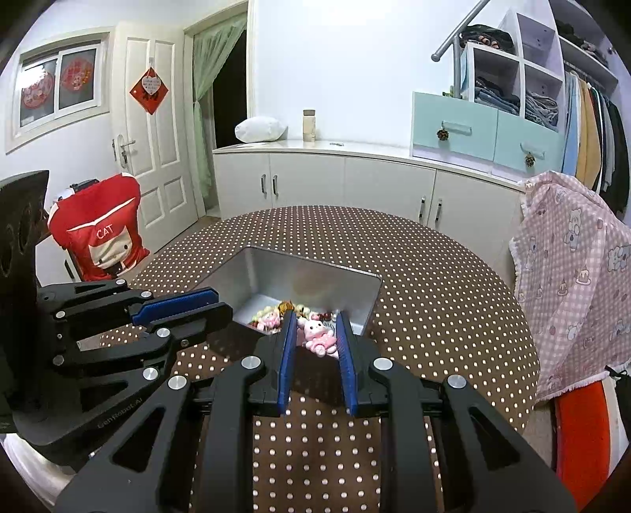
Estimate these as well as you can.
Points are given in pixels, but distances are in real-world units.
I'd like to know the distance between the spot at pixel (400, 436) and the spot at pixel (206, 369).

Approximately 19 centimetres.

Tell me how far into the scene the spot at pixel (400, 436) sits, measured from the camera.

Approximately 5 centimetres.

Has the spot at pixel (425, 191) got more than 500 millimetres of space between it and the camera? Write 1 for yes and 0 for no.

1

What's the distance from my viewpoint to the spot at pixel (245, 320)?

Approximately 24 centimetres.

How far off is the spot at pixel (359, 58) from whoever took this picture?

Approximately 102 centimetres.

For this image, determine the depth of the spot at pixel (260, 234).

Approximately 41 centimetres.

